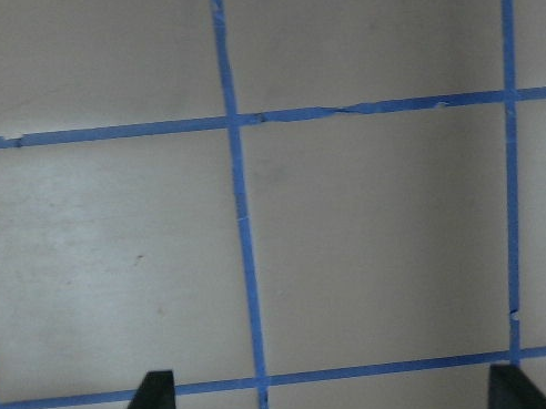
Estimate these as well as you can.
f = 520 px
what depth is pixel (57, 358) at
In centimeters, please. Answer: About 47.4 cm.
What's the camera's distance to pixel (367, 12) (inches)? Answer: The camera is 16.5 in from pixel (367, 12).
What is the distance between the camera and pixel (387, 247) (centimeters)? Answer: Maybe 45.9 cm.
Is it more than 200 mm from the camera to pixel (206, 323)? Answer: Yes
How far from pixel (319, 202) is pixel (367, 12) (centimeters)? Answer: Approximately 16.4 cm.
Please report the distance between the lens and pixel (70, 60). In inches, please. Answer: Maybe 16.7 in.
